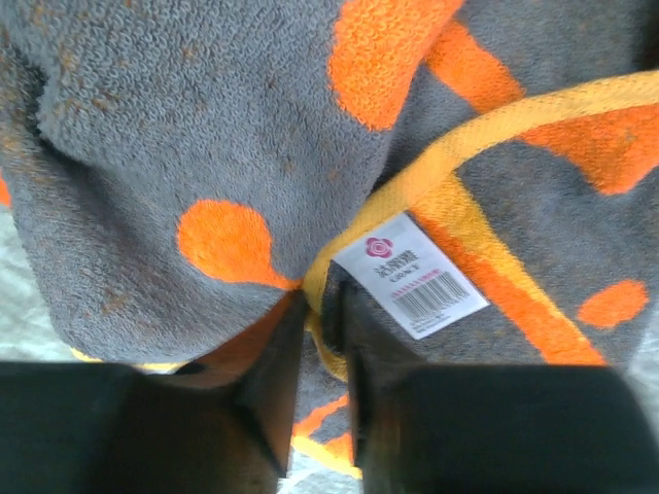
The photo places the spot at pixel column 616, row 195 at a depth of 11 cm.
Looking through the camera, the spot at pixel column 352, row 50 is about 9 cm away.
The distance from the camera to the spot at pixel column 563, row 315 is 13 cm.
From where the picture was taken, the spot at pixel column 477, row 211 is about 12 cm away.
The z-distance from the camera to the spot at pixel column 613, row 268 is 13 cm.
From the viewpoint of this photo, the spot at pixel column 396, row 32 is 9 cm away.
